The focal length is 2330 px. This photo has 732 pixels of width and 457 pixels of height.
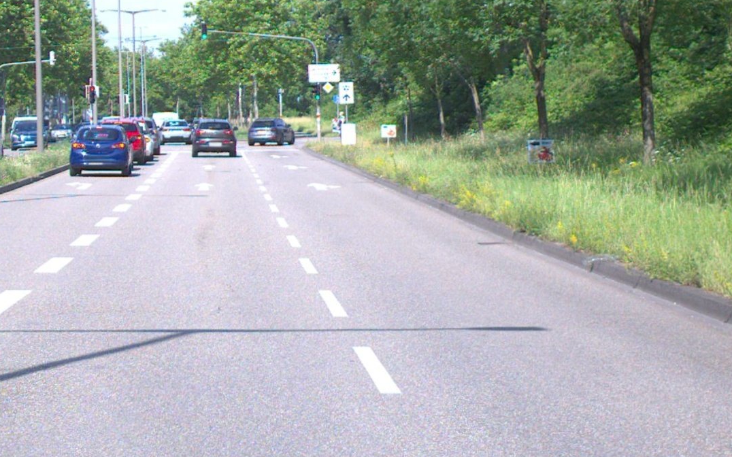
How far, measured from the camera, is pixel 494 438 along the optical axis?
38.1 feet

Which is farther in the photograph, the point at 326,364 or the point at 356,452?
the point at 326,364

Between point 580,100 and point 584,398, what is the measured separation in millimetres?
62676

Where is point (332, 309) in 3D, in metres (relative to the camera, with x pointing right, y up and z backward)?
(-0.29, -0.69, -20.05)

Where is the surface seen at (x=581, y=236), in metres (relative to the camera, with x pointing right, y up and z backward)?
(2.70, -0.10, -29.38)

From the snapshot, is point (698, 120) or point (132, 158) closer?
point (698, 120)

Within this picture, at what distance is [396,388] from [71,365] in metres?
2.42

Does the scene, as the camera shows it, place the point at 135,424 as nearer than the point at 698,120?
Yes

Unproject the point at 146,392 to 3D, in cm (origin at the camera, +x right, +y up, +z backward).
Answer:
(-127, -94, -1350)

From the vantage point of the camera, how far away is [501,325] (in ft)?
61.6

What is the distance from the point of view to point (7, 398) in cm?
1315

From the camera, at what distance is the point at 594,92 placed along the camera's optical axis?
7282cm

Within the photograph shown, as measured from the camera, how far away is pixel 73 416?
41.2 feet

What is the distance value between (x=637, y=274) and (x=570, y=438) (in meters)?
12.5

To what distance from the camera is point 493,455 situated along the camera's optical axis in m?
11.0

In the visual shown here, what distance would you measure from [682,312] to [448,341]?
3.64 meters

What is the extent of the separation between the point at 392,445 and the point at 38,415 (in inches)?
84.5

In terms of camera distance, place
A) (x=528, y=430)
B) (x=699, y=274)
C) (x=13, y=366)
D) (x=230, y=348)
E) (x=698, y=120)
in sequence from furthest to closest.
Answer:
(x=698, y=120), (x=699, y=274), (x=230, y=348), (x=13, y=366), (x=528, y=430)

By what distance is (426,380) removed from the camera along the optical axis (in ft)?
47.2

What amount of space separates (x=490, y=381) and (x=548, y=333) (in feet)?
12.0

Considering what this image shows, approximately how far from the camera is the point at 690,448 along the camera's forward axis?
447 inches

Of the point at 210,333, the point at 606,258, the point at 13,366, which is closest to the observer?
the point at 13,366

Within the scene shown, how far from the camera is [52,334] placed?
57.0 feet
